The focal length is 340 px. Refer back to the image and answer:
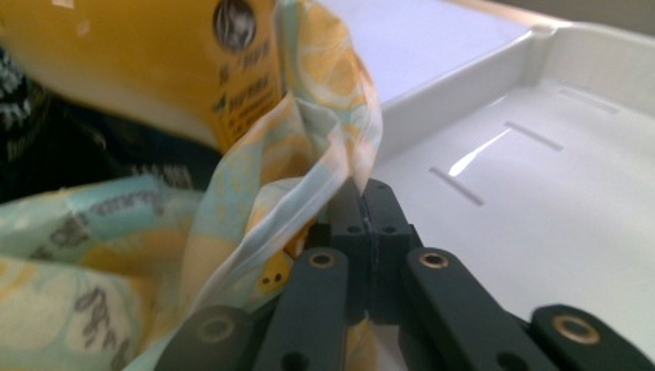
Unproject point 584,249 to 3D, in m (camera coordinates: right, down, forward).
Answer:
(0.111, 0.028, 0.144)

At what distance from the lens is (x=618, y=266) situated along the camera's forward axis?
13.7 centimetres

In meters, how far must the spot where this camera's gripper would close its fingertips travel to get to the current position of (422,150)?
0.10

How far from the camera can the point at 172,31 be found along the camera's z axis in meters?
0.06

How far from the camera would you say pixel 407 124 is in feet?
0.61

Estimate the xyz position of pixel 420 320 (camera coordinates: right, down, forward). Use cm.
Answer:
(1.9, 2.7, 6.7)

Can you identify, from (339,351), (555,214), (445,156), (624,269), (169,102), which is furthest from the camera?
(445,156)

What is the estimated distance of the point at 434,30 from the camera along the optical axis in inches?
11.89

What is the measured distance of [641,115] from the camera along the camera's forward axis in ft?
0.64

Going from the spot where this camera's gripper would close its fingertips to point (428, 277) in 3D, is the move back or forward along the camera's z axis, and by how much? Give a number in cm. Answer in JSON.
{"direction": "back", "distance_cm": 4.8}

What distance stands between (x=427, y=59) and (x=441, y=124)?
89mm

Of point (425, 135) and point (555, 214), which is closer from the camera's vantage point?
point (555, 214)

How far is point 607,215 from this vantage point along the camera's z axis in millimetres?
153

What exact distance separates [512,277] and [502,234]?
22 millimetres

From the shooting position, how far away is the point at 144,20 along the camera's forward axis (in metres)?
0.06

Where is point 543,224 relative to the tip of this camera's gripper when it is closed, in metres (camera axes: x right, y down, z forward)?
(0.091, 0.012, 0.042)

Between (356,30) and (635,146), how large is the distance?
23.5 centimetres

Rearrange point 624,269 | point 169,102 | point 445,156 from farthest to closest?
point 445,156 > point 624,269 > point 169,102

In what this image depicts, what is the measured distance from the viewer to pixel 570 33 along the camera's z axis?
8.16 inches

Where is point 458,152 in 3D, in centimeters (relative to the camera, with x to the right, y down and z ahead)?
(7.5, -1.9, 19.3)

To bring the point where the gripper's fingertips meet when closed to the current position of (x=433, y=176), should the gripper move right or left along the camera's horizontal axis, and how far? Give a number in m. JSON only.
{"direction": "right", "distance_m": 0.049}

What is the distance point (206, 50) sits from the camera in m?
0.07

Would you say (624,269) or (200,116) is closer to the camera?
(200,116)

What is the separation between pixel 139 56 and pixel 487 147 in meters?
0.18

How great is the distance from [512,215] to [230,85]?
0.472 feet

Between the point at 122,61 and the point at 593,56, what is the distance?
25.5 cm
